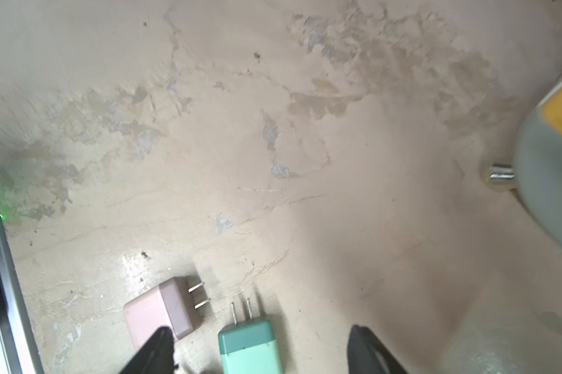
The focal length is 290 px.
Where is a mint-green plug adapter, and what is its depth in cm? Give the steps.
Location: (252, 368)
Opposite edges: (221, 356), (277, 345)
Apparent span = sqrt((277 - 221)**2 + (356 - 345)**2) = 57 px
Actual span ~ 4.1 cm
Depth = focal length * actual span / apparent span = 290 * 4.1 / 57 = 20.9 cm
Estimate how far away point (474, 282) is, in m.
0.24
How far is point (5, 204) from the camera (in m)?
0.27
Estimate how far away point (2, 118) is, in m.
0.30
